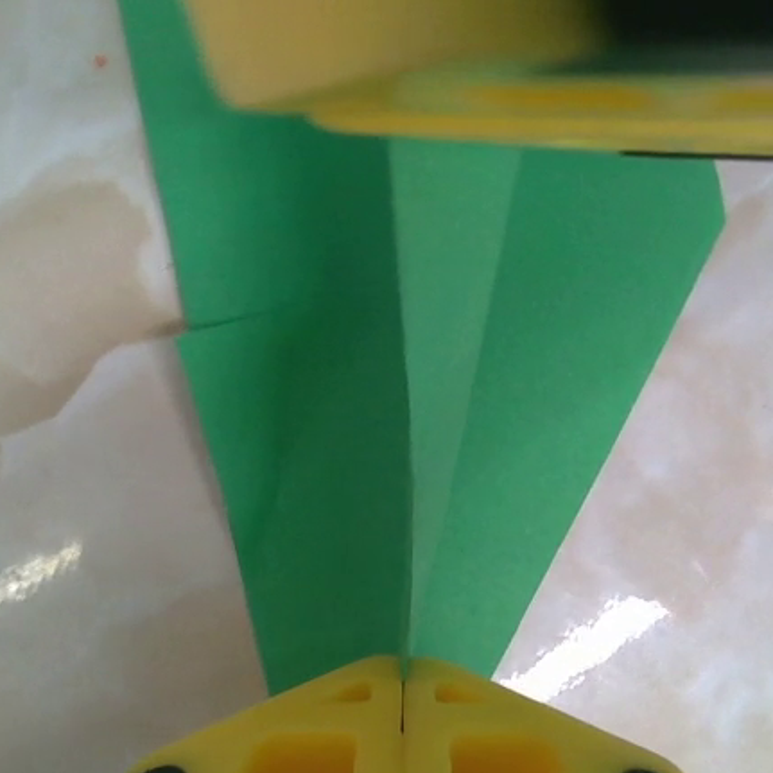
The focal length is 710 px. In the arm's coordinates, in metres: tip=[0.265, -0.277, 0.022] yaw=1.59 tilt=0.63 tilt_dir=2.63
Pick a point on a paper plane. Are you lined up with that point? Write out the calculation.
Paper plane: at (449, 357)
Going straight down, the gripper lands at: (379, 674)
Offset right in the image ~ 0.010 m
Offset up in the image ~ 0.047 m
Image right, in the arm's axes = (cos(yaw), sin(yaw)) = (cos(1.59), sin(1.59)) = (-0.019, 1.000)
Image up, in the arm's axes = (-sin(yaw), cos(yaw)) = (-1.000, -0.019)
Move = offset right * image right + offset up * image up = 0.010 * (-0.019, 1.000) + 0.047 * (-1.000, -0.019) = (-0.047, 0.009) m
Target = tip + move = (0.265, -0.277) + (-0.047, 0.009) = (0.218, -0.268) m
Distance to move = sqrt((-0.047)**2 + 0.009**2) = 0.048 m
Lined up (within 0.02 m)? 0.048 >= 0.02, so no
